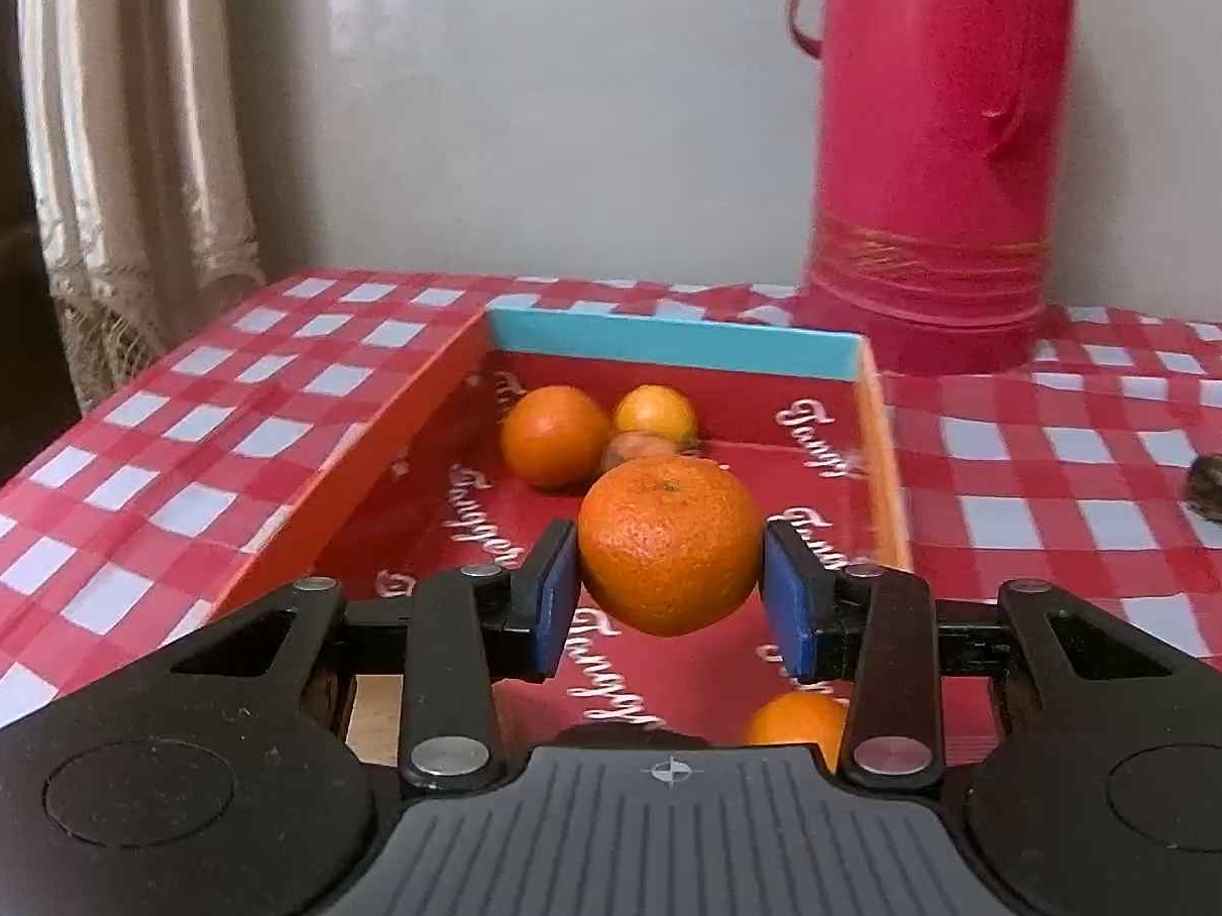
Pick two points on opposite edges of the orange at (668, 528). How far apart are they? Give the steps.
Actual size: about 3.5 cm
Endpoints: (666, 456), (673, 635)
Size in the image = sqrt((673 - 666)^2 + (635 - 456)^2) = 179 px
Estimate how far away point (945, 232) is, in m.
0.365
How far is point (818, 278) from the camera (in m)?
0.432
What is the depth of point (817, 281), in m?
0.431
